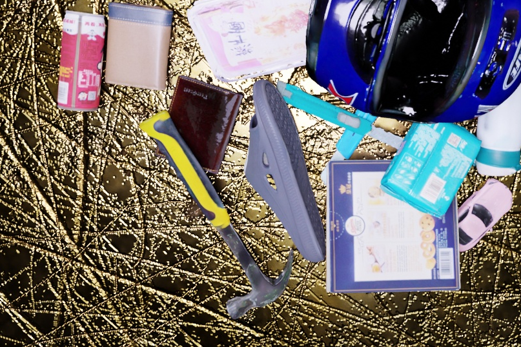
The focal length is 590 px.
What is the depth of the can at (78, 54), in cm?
81.5
